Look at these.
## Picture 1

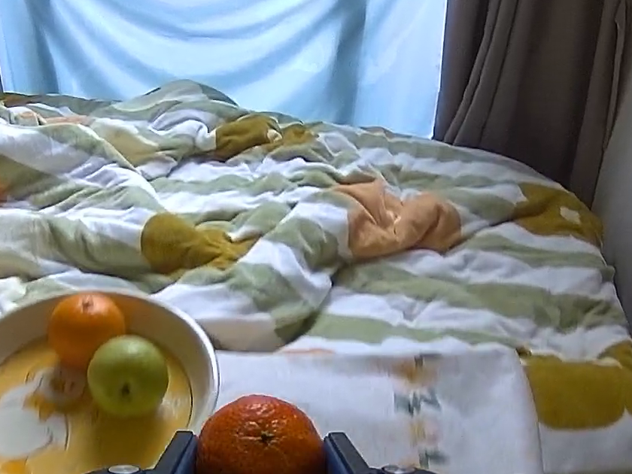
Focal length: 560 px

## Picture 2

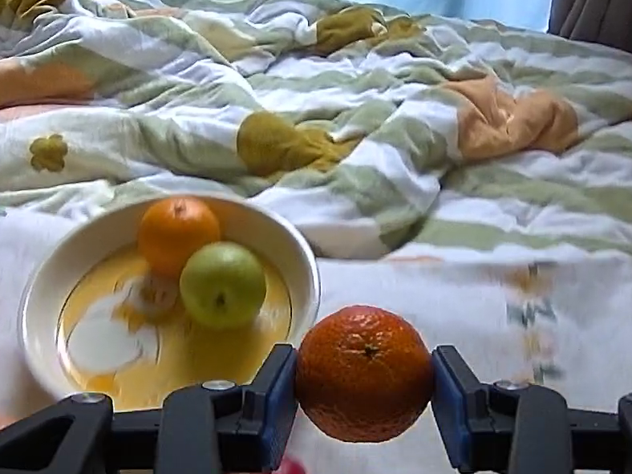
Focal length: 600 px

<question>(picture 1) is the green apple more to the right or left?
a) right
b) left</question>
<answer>b) left</answer>
